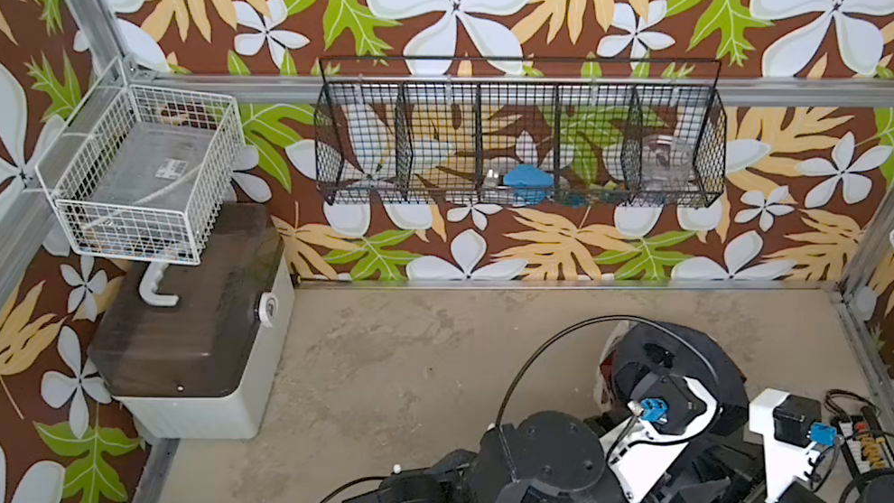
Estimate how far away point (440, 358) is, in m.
1.14
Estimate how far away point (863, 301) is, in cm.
126.2
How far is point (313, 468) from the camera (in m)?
1.00
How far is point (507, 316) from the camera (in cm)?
119.5
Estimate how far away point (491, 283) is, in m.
1.27
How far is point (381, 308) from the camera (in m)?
1.21
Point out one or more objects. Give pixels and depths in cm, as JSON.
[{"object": "white box with brown lid", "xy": [184, 349], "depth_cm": 93.6}]
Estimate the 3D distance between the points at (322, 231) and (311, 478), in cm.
44.6
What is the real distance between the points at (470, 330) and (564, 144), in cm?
35.7
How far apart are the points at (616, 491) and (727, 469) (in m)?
0.16
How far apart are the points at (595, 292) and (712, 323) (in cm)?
21.7
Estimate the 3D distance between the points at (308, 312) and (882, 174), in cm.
101.0
